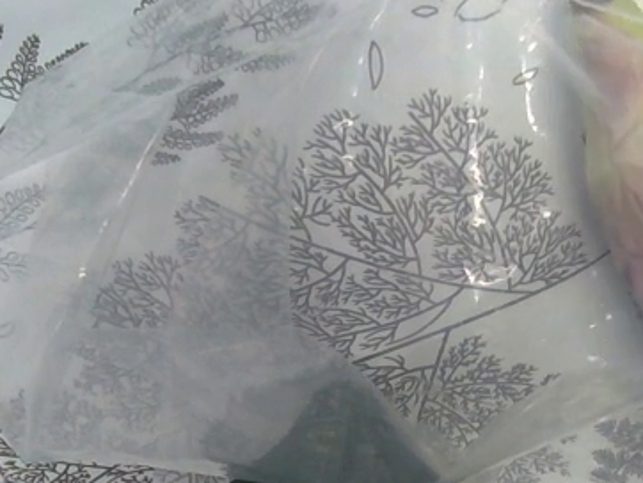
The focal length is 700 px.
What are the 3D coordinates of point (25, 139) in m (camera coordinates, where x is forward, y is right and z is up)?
(0.129, -0.053, 0.018)

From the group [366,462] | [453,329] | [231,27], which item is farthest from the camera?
[453,329]

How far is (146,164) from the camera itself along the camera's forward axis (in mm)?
130

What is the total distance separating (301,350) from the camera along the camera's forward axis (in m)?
0.14

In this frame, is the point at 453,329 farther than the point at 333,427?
Yes

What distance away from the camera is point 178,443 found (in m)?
0.16

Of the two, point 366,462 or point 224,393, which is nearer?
point 366,462

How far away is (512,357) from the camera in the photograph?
0.14 metres

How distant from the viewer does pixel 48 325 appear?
0.475 feet

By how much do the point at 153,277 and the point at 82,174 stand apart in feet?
0.08

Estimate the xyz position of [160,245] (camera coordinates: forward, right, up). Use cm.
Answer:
(13.6, -3.1, -0.1)

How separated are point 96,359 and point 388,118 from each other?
7.9 cm

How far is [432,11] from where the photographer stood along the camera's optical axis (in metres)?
0.12

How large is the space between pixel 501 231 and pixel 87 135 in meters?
0.08

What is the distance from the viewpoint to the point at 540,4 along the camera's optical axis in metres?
0.12

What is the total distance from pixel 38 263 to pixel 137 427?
0.142ft

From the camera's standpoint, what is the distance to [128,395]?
15.2cm

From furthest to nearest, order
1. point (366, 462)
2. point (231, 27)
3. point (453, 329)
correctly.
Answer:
1. point (453, 329)
2. point (231, 27)
3. point (366, 462)

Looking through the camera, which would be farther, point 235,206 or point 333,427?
point 235,206

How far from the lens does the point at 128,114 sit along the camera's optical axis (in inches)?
4.97

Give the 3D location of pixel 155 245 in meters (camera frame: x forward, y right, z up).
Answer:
(0.136, -0.032, -0.001)

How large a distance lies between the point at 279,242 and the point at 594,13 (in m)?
0.07

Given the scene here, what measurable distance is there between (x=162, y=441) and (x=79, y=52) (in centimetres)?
8.4
